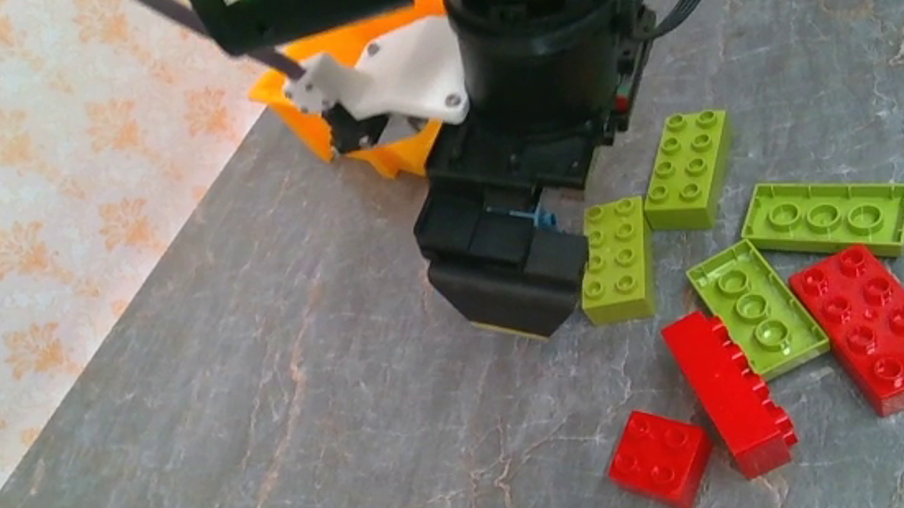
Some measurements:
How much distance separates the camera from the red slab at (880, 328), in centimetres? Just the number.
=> 24.7
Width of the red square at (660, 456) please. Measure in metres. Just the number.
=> 0.036
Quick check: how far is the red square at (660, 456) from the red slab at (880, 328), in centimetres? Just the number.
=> 9.7
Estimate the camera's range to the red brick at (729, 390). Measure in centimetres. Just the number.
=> 25.2
